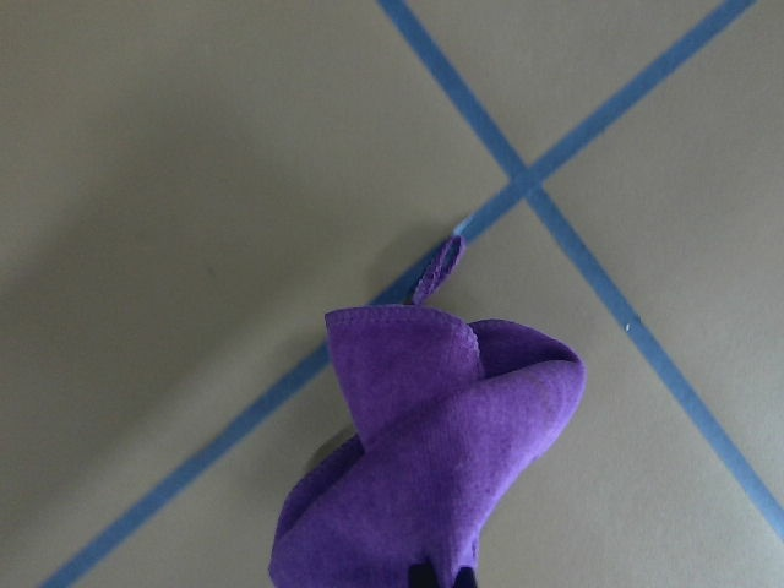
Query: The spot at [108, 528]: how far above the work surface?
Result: It's 0.0 inches up.
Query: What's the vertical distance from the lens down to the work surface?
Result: The camera is at 10.8 inches.
